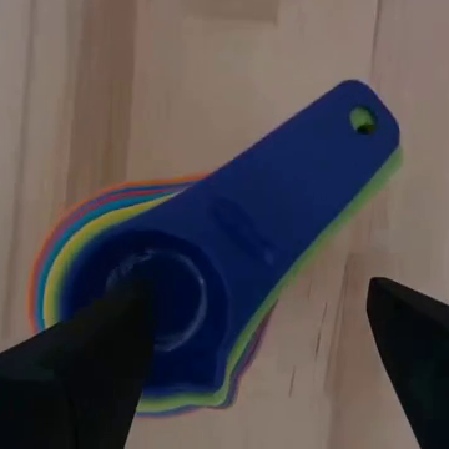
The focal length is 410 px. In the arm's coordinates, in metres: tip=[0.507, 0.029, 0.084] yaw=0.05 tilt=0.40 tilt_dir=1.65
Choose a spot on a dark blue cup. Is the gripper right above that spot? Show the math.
Dark blue cup: pixel (258, 212)
Going straight down, the gripper lands at: (269, 293)
Error right in the image ≈ -0.003 m
Error up in the image ≈ 0.024 m
Image right, in the arm's axes = (cos(yaw), sin(yaw)) = (cos(0.05), sin(0.05)) = (0.999, 0.050)
Image up, in the arm's axes = (-sin(yaw), cos(yaw)) = (-0.050, 0.999)
Move = error right × image right + error up × image up = -0.003 × (0.999, 0.050) + 0.024 × (-0.050, 0.999) = (-0.004, 0.024) m
Goal = tip + move = (0.507, 0.029) + (-0.004, 0.024) = (0.503, 0.053) m
Distance to move = √((-0.004)² + 0.024²) = 0.024 m
Lined up (within 0.02 m)? 0.024 ≥ 0.02, so no
